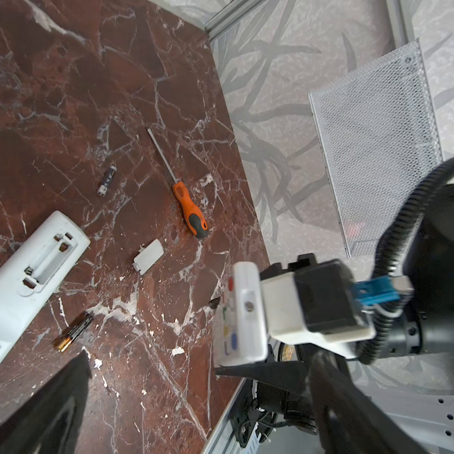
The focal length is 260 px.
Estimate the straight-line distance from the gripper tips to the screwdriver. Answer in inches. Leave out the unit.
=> 13.9
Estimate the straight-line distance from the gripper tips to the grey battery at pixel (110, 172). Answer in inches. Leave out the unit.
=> 11.6
